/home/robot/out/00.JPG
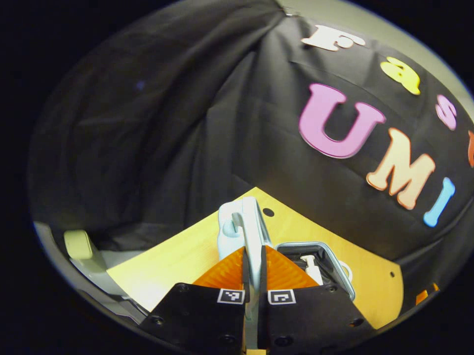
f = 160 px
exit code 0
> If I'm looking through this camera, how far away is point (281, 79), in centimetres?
~54.3 cm
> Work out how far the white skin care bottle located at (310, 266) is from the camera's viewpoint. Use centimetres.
~36.9 cm
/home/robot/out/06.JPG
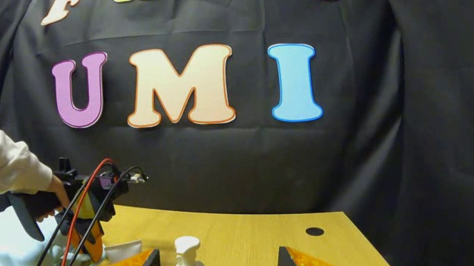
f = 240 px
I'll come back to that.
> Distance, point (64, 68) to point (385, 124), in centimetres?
~128.5 cm
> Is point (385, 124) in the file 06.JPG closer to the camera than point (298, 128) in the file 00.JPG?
nope
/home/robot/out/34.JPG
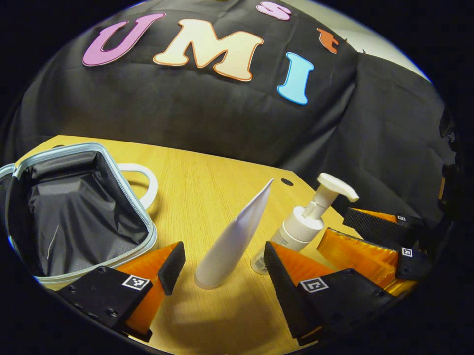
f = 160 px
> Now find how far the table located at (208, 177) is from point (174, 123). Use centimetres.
~25.9 cm
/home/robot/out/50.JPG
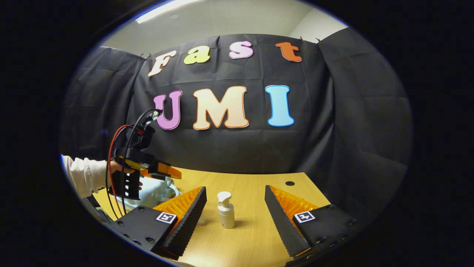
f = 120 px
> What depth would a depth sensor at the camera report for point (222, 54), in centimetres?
~78.3 cm
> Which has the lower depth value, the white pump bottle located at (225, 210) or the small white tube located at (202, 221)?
the white pump bottle
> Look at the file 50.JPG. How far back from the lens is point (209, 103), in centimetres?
~75.5 cm
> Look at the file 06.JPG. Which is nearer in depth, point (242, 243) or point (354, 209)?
point (242, 243)
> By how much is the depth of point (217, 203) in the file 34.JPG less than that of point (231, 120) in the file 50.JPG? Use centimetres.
38.5 cm
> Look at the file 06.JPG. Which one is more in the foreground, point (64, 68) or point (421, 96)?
point (421, 96)
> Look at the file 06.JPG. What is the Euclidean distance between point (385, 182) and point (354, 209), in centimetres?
~16.7 cm
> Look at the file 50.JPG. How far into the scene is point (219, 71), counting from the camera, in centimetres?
~78.3 cm
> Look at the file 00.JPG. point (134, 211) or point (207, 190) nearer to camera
point (134, 211)
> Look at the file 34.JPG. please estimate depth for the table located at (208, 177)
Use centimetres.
~44.7 cm
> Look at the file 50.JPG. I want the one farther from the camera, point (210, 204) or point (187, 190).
point (187, 190)
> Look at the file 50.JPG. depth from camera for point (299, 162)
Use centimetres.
~72.7 cm
